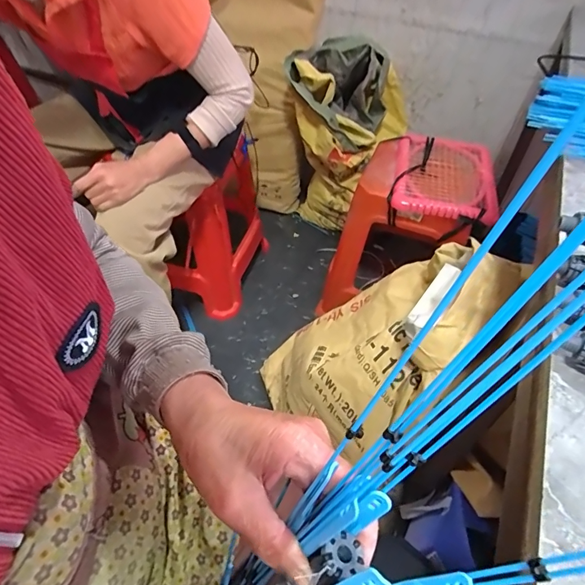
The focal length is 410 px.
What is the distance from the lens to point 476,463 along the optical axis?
66.9 centimetres

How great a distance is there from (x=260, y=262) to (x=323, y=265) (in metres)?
0.241

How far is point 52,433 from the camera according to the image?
228 millimetres

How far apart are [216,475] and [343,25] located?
5.075 ft

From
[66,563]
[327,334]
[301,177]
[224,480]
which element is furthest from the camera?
[301,177]

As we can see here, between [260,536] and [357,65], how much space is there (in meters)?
1.280

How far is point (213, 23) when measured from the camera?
2.394 ft

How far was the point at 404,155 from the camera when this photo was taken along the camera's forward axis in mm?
1130

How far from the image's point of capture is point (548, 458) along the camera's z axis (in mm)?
277

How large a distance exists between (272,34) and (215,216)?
71.4 cm

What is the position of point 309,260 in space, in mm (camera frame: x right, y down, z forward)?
(63, -123, 1556)

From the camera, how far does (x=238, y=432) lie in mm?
235

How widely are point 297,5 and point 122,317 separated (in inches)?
53.05

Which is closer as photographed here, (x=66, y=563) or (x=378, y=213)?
(x=66, y=563)

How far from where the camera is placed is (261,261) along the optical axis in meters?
1.559

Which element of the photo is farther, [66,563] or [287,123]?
[287,123]

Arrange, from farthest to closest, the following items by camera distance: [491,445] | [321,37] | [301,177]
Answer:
[301,177] > [321,37] > [491,445]

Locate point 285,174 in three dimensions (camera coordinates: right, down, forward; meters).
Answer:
(-0.028, -0.473, 1.647)

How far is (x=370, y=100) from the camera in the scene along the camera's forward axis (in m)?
1.316

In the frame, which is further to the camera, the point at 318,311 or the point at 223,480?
the point at 318,311

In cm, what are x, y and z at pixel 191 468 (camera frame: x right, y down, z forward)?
(-5.8, 10.1, 23.6)

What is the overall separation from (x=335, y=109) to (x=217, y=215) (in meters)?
0.548

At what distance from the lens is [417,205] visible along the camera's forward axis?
961 millimetres
